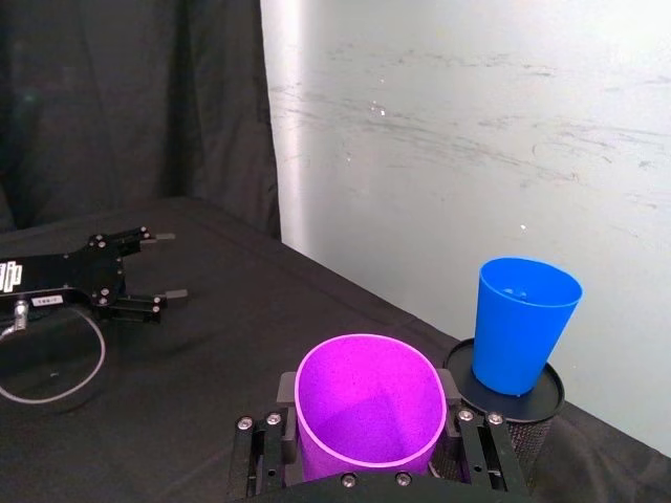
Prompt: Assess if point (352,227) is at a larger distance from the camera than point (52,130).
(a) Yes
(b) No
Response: a

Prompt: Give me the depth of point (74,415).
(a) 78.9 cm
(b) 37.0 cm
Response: b

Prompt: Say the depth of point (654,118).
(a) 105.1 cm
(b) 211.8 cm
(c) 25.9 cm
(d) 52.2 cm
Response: d

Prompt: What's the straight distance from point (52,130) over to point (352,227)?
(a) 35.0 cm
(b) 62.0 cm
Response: b

